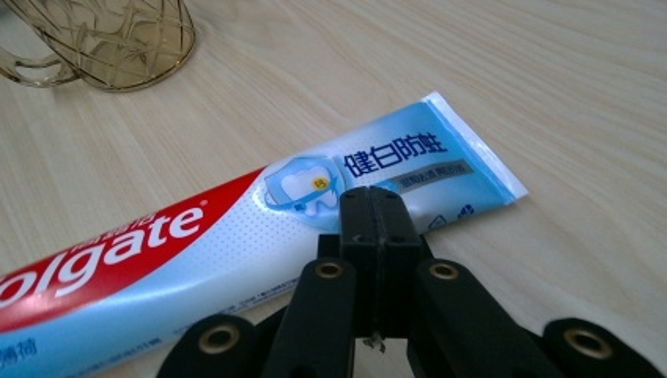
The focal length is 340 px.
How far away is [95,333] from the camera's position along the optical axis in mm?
103

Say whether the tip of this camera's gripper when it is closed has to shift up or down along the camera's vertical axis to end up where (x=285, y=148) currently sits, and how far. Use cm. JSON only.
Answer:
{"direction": "up", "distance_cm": 2.5}

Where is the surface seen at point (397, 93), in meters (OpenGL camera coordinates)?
(0.032, 0.047, -0.168)

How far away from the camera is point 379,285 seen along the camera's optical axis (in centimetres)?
7.4

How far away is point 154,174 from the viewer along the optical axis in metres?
0.158

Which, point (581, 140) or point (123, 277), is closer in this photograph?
point (123, 277)

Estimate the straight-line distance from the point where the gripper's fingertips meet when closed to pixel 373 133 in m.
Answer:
0.040

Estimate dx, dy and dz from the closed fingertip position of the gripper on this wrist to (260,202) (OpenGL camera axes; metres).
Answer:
(-0.035, 0.002, -0.011)

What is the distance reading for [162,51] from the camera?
18.5cm

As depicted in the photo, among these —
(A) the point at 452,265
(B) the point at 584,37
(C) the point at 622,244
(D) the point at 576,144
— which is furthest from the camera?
(B) the point at 584,37

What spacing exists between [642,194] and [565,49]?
8.4cm

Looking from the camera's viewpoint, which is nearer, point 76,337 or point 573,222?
point 76,337

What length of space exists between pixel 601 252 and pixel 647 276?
0.014 m

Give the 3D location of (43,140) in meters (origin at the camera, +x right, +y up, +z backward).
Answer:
(-0.152, 0.025, -0.178)

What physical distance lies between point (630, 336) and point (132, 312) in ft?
0.508

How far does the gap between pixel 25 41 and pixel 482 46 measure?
0.293m

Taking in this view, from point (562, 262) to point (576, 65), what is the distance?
10.4cm

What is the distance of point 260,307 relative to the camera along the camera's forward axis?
101 millimetres

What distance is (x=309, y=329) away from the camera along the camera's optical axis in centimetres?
5.4

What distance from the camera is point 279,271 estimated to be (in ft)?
0.314

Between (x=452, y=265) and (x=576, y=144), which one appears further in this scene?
(x=576, y=144)

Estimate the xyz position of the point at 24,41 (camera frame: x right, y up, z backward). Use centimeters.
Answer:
(-21.0, 10.0, -23.2)

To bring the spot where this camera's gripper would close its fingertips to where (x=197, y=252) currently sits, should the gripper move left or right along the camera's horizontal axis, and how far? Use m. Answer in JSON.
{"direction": "left", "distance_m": 0.054}

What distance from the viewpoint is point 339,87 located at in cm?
17.4

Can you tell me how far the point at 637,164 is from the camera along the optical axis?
13.5cm

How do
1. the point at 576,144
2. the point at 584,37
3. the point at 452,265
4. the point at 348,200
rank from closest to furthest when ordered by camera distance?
the point at 452,265, the point at 348,200, the point at 576,144, the point at 584,37
